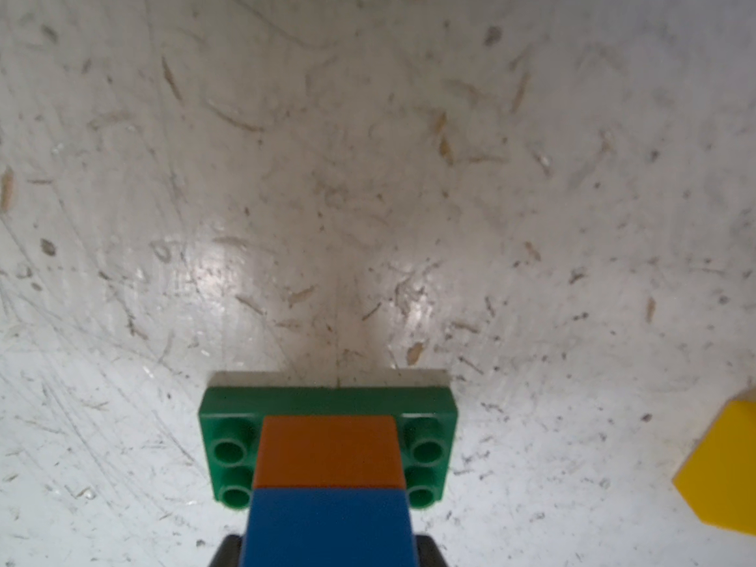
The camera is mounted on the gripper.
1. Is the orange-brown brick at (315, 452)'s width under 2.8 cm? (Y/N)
Y
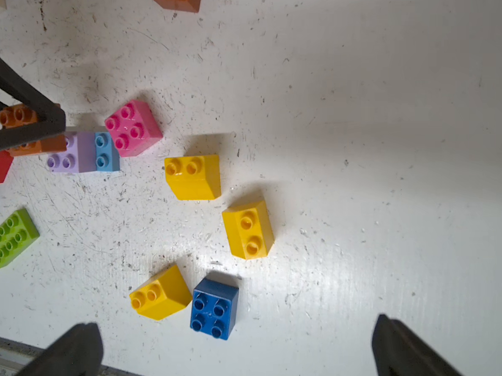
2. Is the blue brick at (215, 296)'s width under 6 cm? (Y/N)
Y
